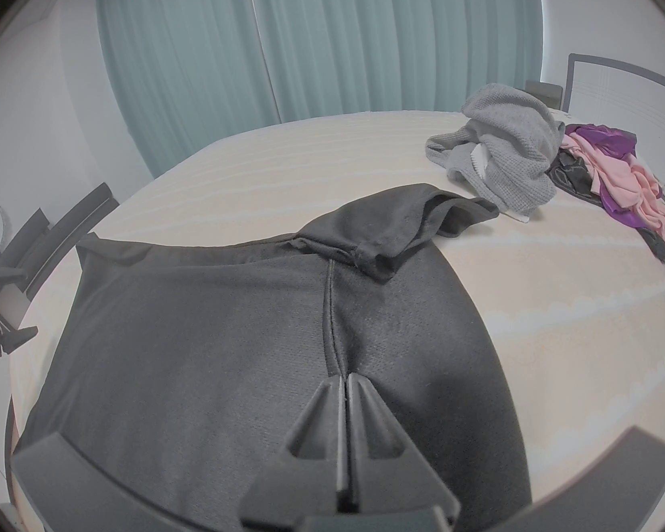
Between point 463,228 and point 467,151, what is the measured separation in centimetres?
14.7

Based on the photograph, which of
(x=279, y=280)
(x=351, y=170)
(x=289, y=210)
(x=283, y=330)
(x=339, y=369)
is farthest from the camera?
(x=351, y=170)

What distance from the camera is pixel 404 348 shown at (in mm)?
93

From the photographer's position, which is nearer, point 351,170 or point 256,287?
point 256,287

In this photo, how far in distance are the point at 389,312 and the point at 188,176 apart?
641mm

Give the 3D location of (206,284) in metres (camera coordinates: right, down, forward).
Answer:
(-0.100, 0.014, 0.150)

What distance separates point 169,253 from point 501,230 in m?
0.340

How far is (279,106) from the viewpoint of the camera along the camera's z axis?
3.799ft

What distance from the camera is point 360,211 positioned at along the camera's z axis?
139 millimetres

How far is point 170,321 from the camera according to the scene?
13.1 centimetres

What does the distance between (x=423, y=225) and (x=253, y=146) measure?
646mm

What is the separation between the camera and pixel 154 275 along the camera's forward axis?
0.563 feet

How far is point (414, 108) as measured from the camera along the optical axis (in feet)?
3.368

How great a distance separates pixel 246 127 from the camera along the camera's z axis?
4.219 ft

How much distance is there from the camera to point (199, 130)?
1329 mm

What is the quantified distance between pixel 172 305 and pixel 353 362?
14.9cm

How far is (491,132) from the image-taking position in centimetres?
18.1

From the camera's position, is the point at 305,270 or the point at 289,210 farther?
the point at 289,210

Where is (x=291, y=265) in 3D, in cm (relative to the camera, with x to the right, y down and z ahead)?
(-2.9, -0.1, 14.5)

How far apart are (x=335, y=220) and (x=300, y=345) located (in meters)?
0.081

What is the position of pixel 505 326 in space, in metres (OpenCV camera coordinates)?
(0.101, 0.035, 0.096)

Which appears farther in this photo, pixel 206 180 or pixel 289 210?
pixel 206 180

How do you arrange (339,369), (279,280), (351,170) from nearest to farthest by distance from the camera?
(339,369), (279,280), (351,170)
